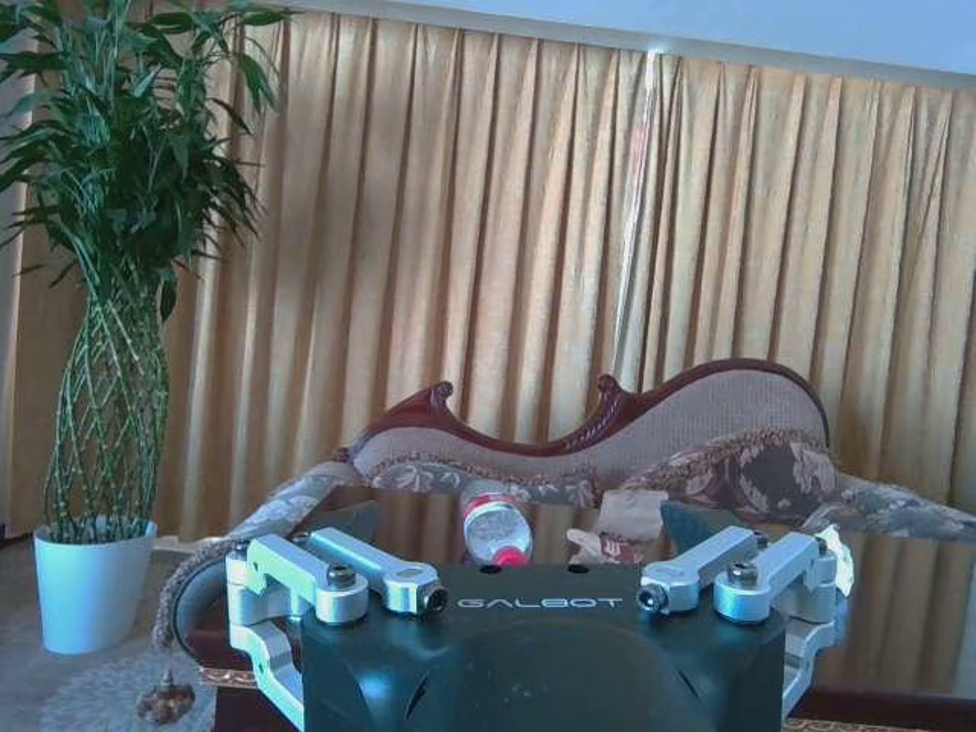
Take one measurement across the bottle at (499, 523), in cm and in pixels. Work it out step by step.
Physical size ≈ 6.7 cm
Endpoints: (464, 523), (526, 523)
Size in the image = 526 - 464 = 62 px
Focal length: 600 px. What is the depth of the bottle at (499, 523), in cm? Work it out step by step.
Depth = focal length × physical size / size in the image = 600 × 6.7 / 62 = 64.8 cm
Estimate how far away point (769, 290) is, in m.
2.63
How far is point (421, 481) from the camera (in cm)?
174.6
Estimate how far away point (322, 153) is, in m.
2.51
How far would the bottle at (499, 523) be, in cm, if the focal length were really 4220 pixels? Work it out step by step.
Depth = focal length × physical size / size in the image = 4220 × 6.7 / 62 = 456.0 cm
